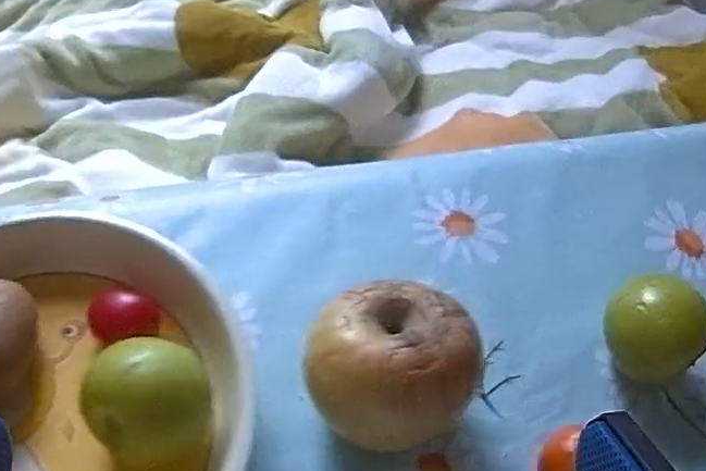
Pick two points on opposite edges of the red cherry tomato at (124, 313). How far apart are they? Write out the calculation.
Real size: about 3.3 cm
Edges: (87, 320), (159, 307)
Size in the image = sqrt((159 - 87)^2 + (320 - 307)^2) = 73 px
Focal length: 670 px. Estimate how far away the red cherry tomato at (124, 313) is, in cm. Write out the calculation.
Distance from the camera = focal length * real size / size in the image = 670 * 3.3 / 73 = 30.3 cm
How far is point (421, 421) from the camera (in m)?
0.242
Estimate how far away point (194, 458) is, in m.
0.266
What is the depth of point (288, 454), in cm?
27.9
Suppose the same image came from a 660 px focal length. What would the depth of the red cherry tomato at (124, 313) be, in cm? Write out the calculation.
Distance from the camera = focal length * real size / size in the image = 660 * 3.3 / 73 = 29.8 cm
